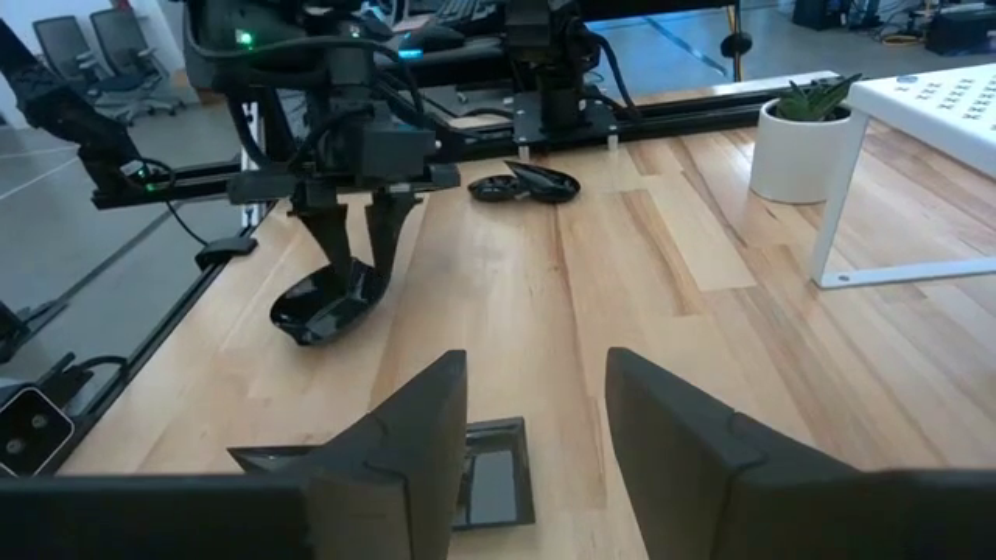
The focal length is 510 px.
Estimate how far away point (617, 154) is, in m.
0.592
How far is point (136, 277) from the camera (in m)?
2.269
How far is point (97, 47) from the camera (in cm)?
420.5
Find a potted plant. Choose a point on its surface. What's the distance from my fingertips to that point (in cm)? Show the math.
Where the fingertips would meet: at (543, 369), depth ≈ 10.9 cm
Potted plant: at (800, 148), depth ≈ 41.9 cm
Forward = object depth − fingertip depth = 41.9 − 10.9 = 31.0 cm
Right of the fingertips ≈ 24.6 cm
Down from the fingertips ≈ -13.2 cm
Total distance = √(forward² + right² + down²) = √(31.0² + 24.6² + (-13.2)²) = 41.7 cm
